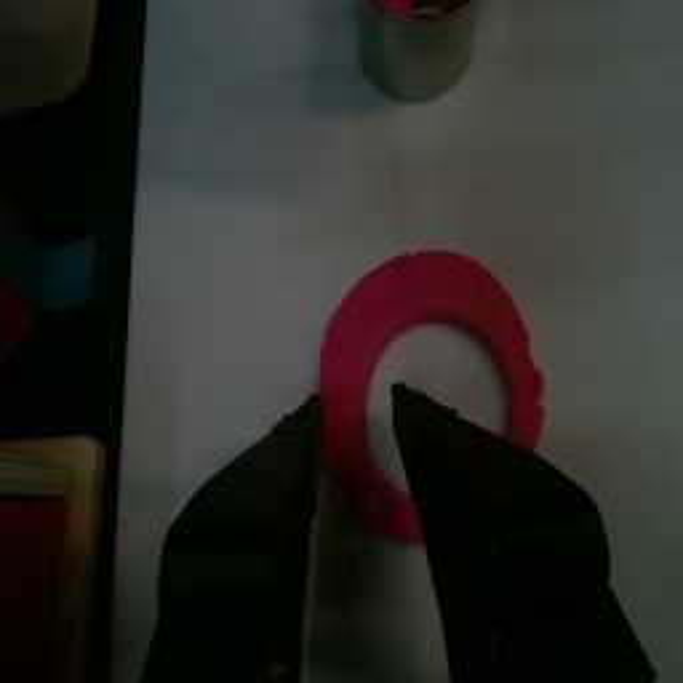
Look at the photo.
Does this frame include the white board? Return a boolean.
True
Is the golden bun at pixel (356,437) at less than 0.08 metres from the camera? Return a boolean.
Not in view.
